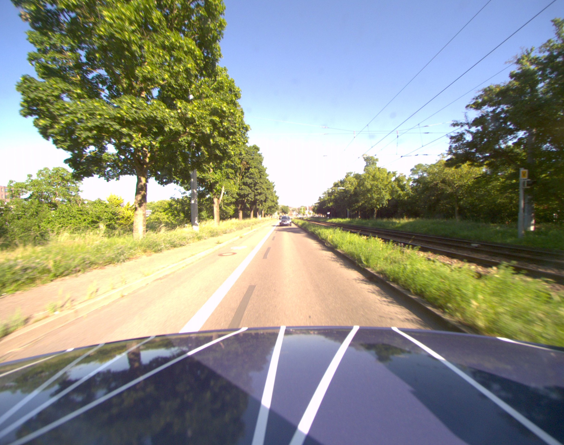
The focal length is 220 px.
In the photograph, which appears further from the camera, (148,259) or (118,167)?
(118,167)

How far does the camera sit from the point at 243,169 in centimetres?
3438

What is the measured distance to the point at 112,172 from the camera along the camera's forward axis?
10962mm

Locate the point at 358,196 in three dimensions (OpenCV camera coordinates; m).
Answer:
(18.24, -6.29, 51.15)

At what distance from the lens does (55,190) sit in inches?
1324

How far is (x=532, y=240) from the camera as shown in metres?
8.77

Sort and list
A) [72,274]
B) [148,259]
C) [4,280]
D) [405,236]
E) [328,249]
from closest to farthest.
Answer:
[4,280] < [72,274] < [148,259] < [328,249] < [405,236]

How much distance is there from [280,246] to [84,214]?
33.3 metres

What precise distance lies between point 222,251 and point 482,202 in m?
31.8

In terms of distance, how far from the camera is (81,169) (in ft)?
29.6

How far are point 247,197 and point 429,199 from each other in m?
31.5

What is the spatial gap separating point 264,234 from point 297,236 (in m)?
4.38

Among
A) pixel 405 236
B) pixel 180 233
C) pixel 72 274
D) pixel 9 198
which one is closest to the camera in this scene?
pixel 72 274

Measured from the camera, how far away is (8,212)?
27.6 meters

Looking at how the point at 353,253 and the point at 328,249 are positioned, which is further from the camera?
the point at 328,249

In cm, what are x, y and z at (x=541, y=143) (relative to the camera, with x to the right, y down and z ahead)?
(1731, -528, 1419)

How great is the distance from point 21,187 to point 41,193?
14.0 feet

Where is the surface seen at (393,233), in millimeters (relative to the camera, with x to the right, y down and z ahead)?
(9292, 887, 17915)

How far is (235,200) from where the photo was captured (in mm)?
30826

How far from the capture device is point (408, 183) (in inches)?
1568

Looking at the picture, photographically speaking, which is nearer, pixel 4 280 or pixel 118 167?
pixel 4 280

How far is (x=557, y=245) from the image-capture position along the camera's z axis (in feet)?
26.5

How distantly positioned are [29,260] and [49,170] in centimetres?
4133
